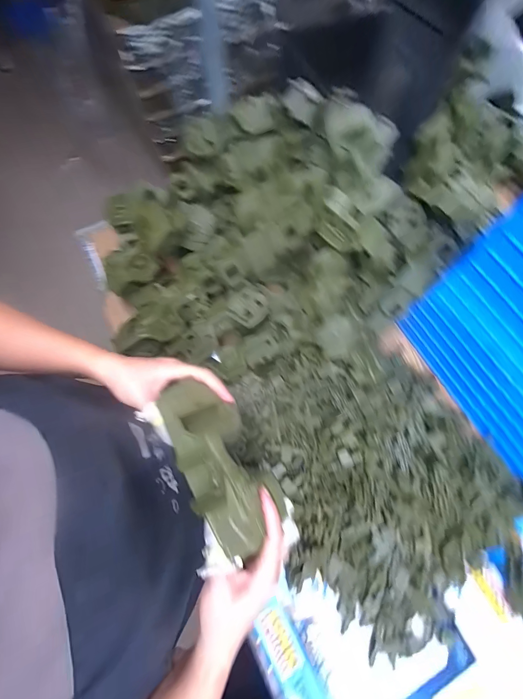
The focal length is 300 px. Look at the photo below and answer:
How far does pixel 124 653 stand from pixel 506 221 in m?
0.509

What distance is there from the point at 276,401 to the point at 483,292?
0.355 meters

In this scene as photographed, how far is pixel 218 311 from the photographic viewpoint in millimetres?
498

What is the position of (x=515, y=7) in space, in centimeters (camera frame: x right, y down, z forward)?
(48.6, -65.3, 57.7)

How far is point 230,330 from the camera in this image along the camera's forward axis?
1.780 feet

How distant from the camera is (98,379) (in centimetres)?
31.2

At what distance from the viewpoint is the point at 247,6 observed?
3.343 ft

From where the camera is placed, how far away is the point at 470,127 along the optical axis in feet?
2.010

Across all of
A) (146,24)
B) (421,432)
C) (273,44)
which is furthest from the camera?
(273,44)

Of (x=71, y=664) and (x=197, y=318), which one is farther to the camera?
(x=197, y=318)

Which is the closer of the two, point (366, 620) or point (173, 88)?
point (366, 620)

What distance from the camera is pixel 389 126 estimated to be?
55.7 cm

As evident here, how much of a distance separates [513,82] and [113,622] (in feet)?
3.600

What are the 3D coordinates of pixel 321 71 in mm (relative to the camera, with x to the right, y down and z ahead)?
(266, -1226, 1332)

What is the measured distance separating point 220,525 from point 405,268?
469mm

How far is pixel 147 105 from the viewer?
119.3cm

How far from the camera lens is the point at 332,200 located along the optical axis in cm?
48.1

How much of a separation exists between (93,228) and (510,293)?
81.0 cm

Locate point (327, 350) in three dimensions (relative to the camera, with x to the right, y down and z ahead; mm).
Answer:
(120, 2, 542)

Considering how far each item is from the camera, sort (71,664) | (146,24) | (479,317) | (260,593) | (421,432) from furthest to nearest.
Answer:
(146,24)
(421,432)
(479,317)
(260,593)
(71,664)

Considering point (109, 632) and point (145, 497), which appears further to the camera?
point (145, 497)

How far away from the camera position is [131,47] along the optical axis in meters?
0.987

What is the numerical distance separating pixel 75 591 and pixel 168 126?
5.006 feet
